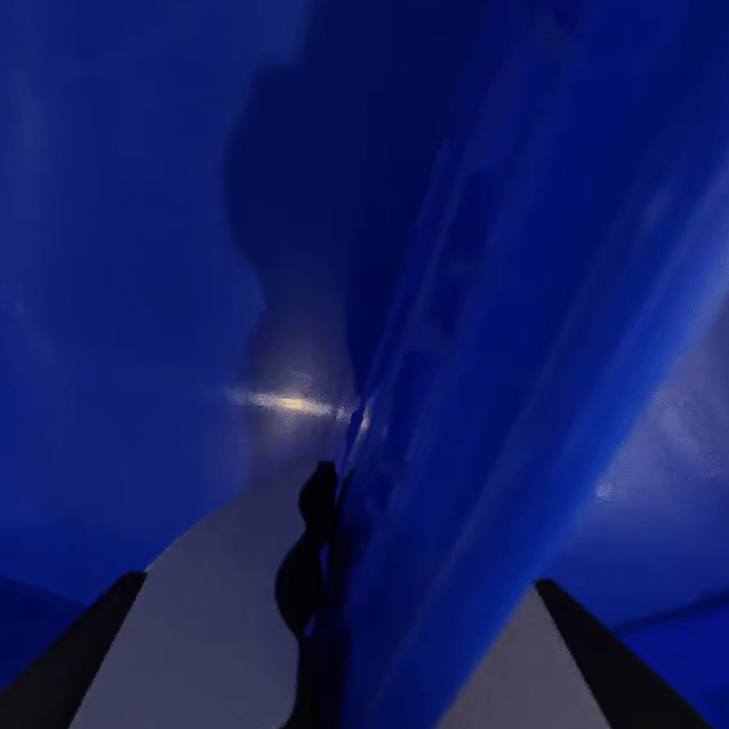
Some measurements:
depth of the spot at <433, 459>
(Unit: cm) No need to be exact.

Depth: 6 cm.

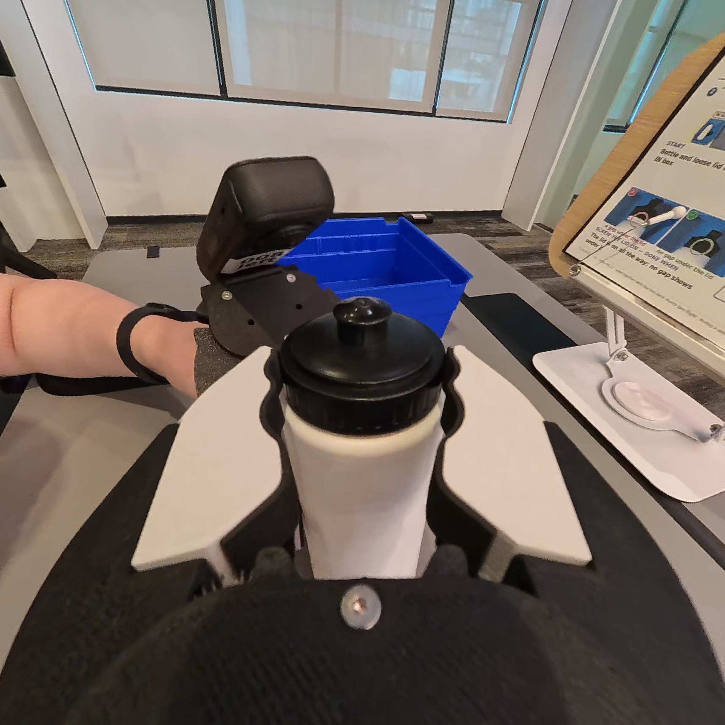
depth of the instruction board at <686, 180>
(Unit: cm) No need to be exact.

Depth: 31 cm.

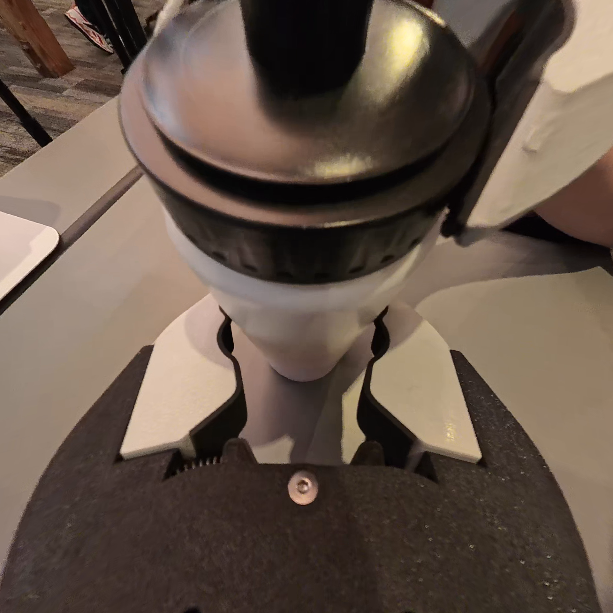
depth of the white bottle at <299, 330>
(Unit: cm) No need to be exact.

Depth: 7 cm.

